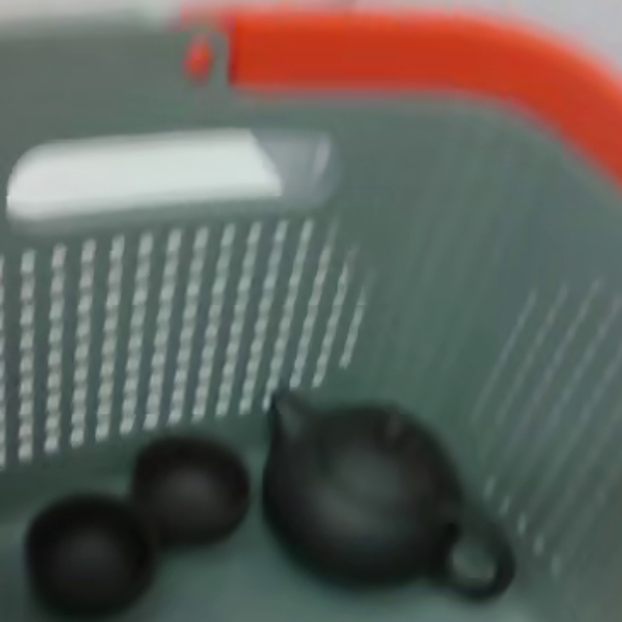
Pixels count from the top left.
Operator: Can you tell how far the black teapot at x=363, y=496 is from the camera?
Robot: It's about 0.388 m away.
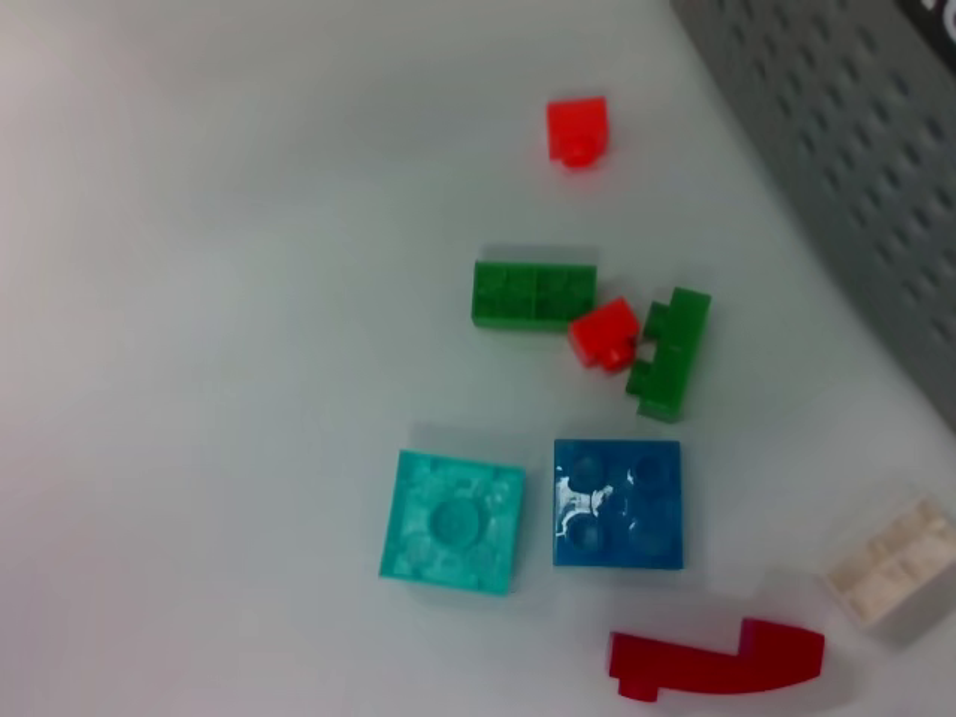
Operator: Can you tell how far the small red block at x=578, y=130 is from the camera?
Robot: It's about 0.241 m away.
